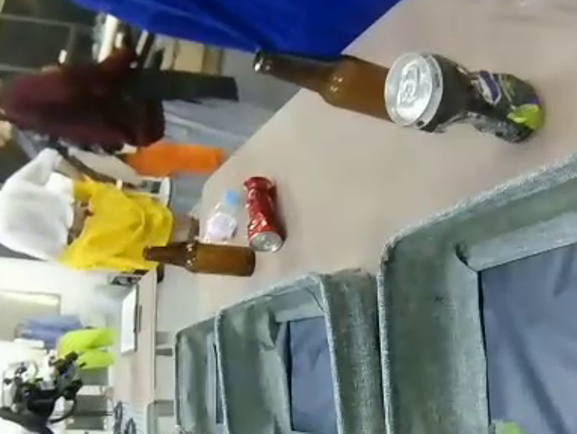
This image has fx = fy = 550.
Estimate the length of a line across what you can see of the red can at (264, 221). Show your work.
Physical size ≈ 12.5 cm
Endpoints: (261, 178), (267, 252)
Size in pixels = √((267 - 261)² + (252 - 178)²) = 74 px
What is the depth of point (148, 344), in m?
2.589
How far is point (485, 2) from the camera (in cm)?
47.7
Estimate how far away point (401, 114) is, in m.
0.383
